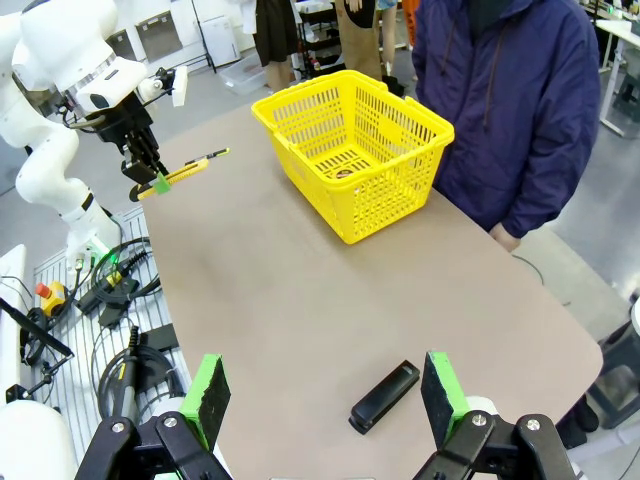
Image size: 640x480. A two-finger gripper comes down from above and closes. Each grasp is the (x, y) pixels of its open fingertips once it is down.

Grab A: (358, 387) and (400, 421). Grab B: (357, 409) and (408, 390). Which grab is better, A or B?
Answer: A

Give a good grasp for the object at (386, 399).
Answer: [[370, 386], [399, 412]]

